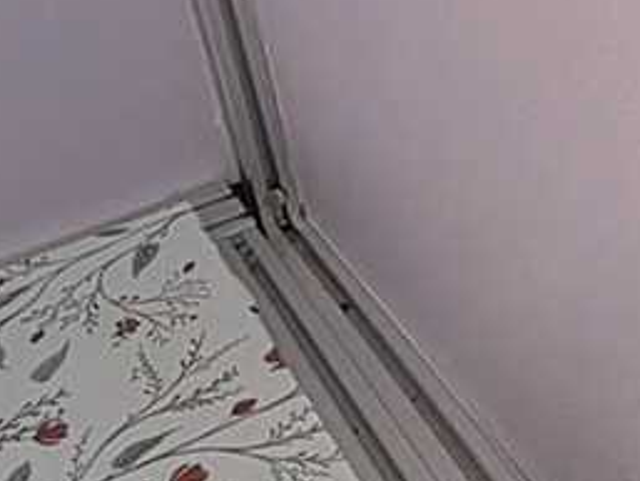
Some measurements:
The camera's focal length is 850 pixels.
**Question:** For the surface at <138, 390> and the surface at <611, 382>, how much farther from the camera is the first?
[A] 13.2 centimeters [B] 6.9 centimeters
**Answer:** A

**Question:** I need to know which of the surface at <188, 173> and the surface at <404, 397> is farther from the camera.
[A] the surface at <188, 173> [B] the surface at <404, 397>
**Answer:** A

**Question:** How far off is the surface at <407, 247> from whoever took this picture?
[A] 19.8 centimeters [B] 10.8 centimeters [C] 36.5 centimeters [D] 67.2 centimeters
**Answer:** C

**Question:** depth from camera for the surface at <561, 422>
[A] 57.7 centimeters [B] 27.1 centimeters
**Answer:** B

**Question:** What's the distance from my viewpoint to the surface at <310, 183>?
[A] 86.9 centimeters [B] 27.4 centimeters [C] 48.8 centimeters
**Answer:** C

